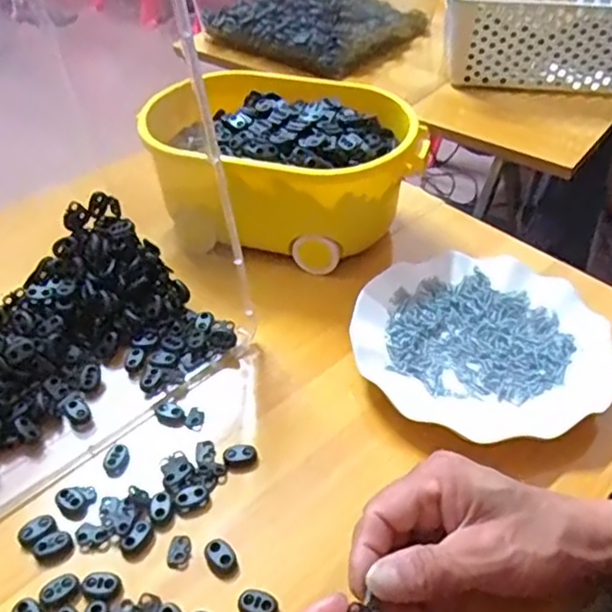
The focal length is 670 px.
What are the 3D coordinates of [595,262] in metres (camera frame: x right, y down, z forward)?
(0.619, -0.093, 1.421)

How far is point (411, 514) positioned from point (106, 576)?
178 millimetres

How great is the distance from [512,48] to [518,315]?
1.490ft

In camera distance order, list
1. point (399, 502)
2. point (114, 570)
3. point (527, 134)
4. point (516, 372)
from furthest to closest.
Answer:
point (527, 134) > point (516, 372) > point (114, 570) > point (399, 502)

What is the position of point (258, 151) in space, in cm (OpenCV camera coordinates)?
(-3.9, -12.4, 53.6)

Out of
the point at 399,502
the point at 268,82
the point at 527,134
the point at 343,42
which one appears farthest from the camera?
the point at 343,42

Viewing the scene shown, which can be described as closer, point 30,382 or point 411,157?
point 30,382

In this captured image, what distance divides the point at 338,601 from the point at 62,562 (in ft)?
0.56

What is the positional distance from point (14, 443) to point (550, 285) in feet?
1.36

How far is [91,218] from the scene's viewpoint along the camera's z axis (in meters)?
0.54

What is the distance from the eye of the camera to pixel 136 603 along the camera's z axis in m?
0.37

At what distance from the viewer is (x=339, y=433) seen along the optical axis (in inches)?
17.74

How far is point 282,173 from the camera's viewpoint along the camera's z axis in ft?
1.67

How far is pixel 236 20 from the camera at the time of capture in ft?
3.08

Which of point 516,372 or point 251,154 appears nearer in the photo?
point 516,372

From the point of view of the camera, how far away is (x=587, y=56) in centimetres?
81.7

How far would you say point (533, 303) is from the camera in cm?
52.3

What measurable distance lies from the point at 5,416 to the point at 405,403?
0.27m

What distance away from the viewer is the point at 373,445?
440mm

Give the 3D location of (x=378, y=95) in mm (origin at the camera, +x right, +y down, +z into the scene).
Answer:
(66, -193, 609)

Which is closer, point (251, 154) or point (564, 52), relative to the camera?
point (251, 154)

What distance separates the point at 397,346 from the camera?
49.2 centimetres

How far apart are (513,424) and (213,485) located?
20.0cm
